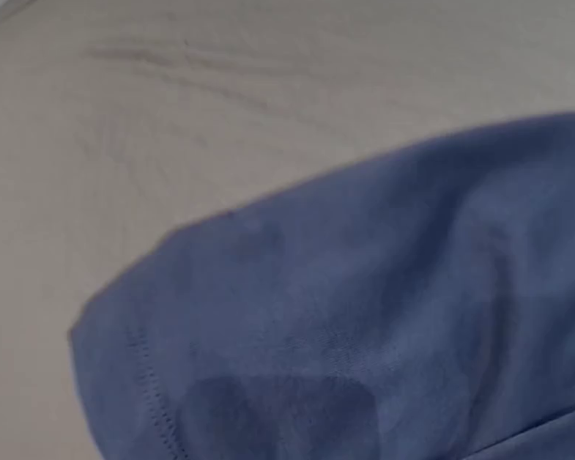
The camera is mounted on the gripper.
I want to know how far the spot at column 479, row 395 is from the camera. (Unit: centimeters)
12.4 cm
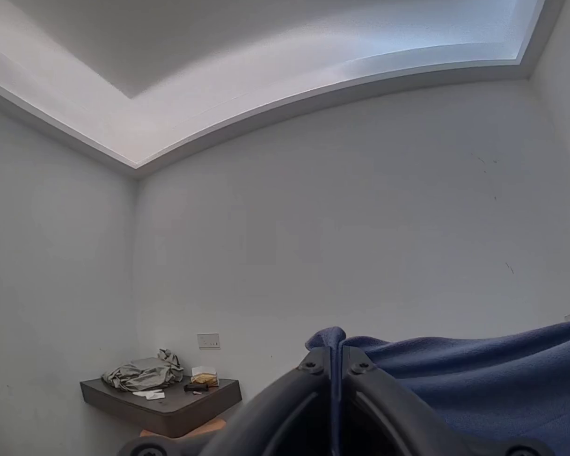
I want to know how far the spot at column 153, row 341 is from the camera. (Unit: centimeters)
177.8 cm
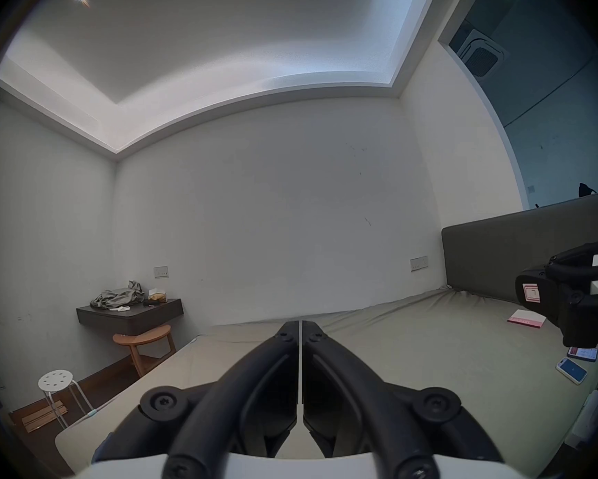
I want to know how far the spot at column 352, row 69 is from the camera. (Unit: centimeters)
141.0 cm
